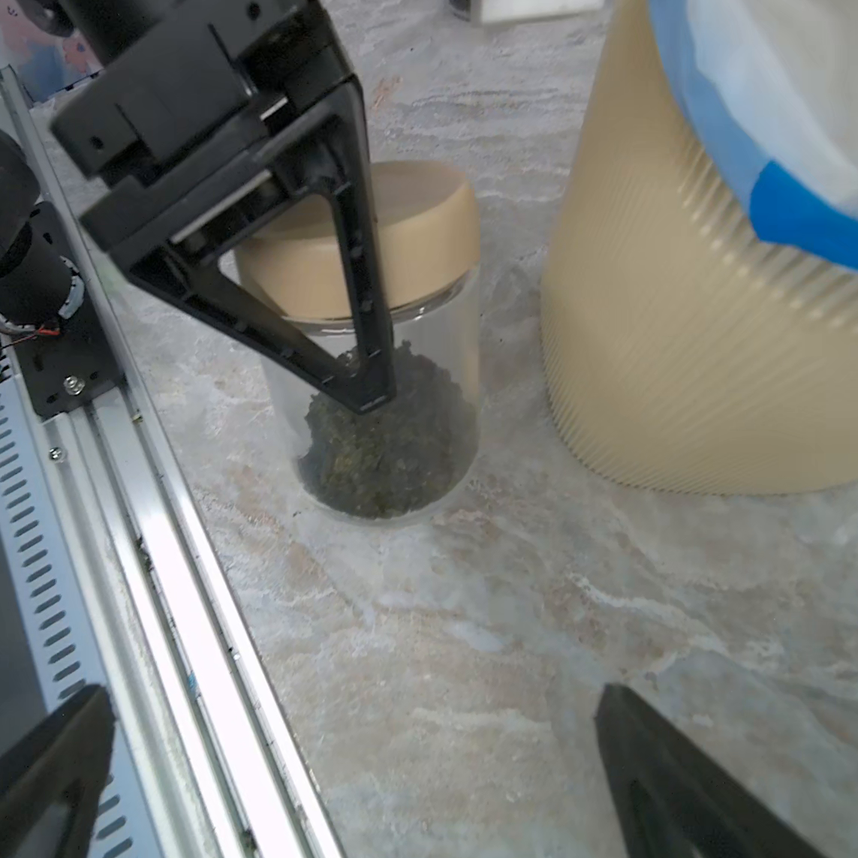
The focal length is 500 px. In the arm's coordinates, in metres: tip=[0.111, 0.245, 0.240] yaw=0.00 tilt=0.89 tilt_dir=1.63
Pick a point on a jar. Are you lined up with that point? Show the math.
Jar: pixel (380, 462)
Spot straight below the gripper: (389, 681)
Gap right in the picture ≈ 0.000 m
Gap up in the picture ≈ 0.077 m
Picture right, in the arm's axes = (cos(yaw), sin(yaw)) = (cos(0.00), sin(0.00)) = (1.000, 0.000)
Picture up, in the arm's axes = (-sin(yaw), cos(yaw)) = (0.000, 1.000)
Move = gap right × picture right + gap up × picture up = 0.000 × (1.000, 0.000) + 0.077 × (0.000, 1.000) = (0.000, 0.077) m
Goal = tip + move = (0.111, 0.245) + (0.000, 0.077) = (0.111, 0.322) m
Length of the move = √(0.000² + 0.077²) = 0.077 m
Lined up (within 0.02 m)? 0.077 ≥ 0.02, so no
